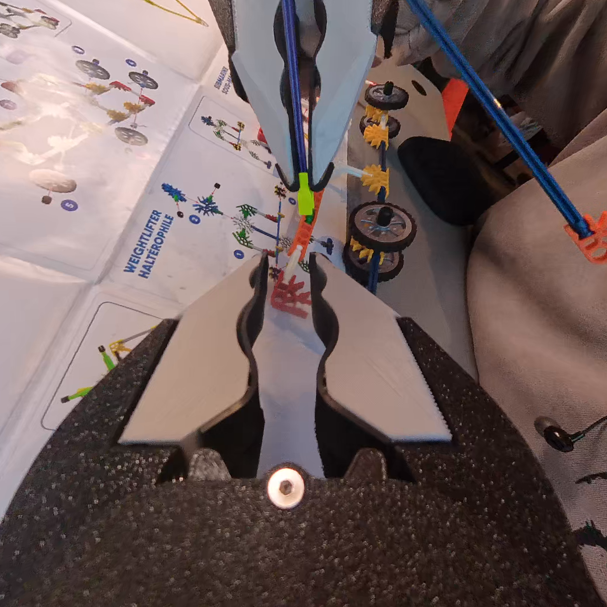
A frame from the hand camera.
The thin blue plastic rod located at (291,50) — depth?
Answer: 0.115 meters or so.
Give the 3D distance separating the thin blue plastic rod located at (291,50) and the lime-green end clip located at (305,197).
Answer: Roughly 0.055 meters in a straight line.
How far apart are the small red snowflake connector located at (289,296) and the glossy paper instruction sheet located at (42,143) in real space, point to point?
Answer: Around 0.155 meters, point to point.
